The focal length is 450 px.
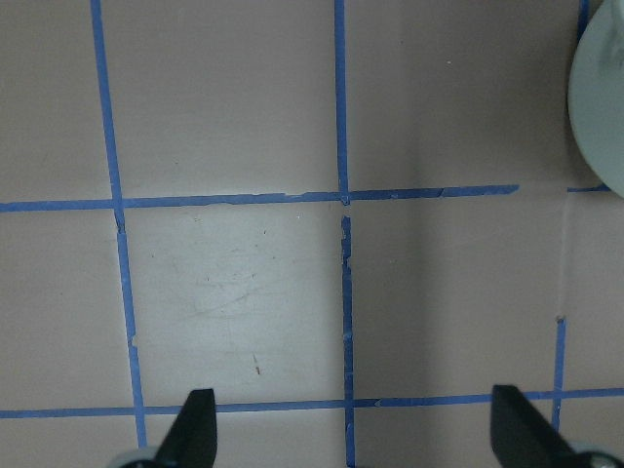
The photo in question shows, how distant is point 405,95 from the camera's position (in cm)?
46.1

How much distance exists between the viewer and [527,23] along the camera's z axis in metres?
0.450

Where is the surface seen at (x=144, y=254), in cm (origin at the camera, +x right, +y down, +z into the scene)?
(-18.3, 2.1, 48.7)

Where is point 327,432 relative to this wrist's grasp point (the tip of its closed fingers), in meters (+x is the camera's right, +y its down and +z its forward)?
(0.002, 0.172, 0.367)

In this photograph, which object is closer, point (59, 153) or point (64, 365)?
point (59, 153)

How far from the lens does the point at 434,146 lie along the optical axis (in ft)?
1.544

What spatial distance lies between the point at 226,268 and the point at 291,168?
129 millimetres

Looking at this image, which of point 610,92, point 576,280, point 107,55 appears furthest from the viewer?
point 576,280

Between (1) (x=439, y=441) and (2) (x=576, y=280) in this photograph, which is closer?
(2) (x=576, y=280)

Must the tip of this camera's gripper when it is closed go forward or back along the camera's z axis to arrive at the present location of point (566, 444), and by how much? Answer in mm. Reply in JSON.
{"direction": "back", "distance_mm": 48}

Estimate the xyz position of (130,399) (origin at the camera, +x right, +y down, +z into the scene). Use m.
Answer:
(-0.211, 0.187, 0.516)

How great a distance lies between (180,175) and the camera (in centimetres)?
47.2

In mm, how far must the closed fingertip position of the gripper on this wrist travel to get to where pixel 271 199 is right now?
337

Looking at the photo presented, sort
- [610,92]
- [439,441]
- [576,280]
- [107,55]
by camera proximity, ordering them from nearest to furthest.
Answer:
[610,92] < [107,55] < [576,280] < [439,441]

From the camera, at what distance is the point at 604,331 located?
20.06 inches

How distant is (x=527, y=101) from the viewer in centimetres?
46.4

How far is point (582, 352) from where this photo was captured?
0.513 m

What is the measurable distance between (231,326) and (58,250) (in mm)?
202

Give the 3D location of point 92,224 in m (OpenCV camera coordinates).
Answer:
(-0.237, -0.012, 0.481)

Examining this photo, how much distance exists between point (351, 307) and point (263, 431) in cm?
18.0

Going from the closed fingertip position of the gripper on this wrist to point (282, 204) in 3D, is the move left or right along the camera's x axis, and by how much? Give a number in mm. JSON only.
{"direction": "left", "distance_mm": 47}

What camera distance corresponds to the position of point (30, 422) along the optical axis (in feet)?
1.706

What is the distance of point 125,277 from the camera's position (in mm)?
491

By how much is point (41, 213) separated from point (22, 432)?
0.858ft

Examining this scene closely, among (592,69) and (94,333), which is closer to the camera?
(592,69)

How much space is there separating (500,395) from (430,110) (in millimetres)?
376

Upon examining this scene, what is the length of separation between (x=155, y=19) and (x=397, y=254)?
343 mm
